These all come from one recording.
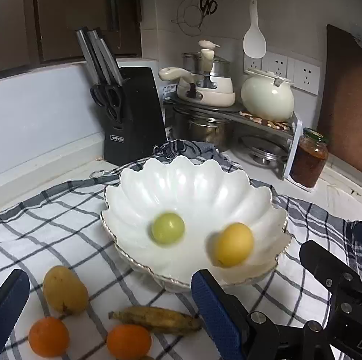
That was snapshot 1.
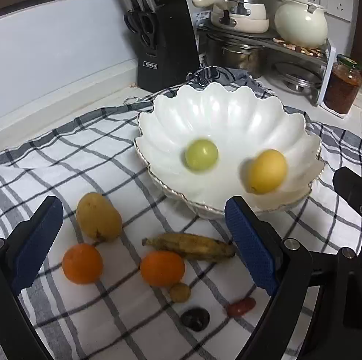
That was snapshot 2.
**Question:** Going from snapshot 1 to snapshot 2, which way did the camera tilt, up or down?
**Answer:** down

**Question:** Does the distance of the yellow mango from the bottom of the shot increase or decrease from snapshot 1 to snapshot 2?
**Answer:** increase

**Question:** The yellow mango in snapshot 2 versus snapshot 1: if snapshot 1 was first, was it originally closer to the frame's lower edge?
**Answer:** yes

